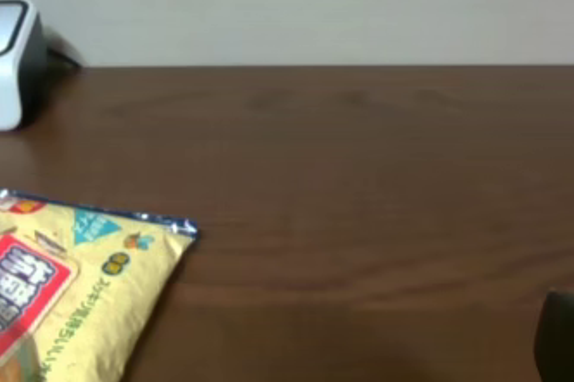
Which side edge of the image is the yellow snack bag at <44, 272> not close to, left or right?
Answer:
right
Which of the image's two halves, right or left, should you print if you want the yellow snack bag at <44, 272> out of the print?
Answer:
right
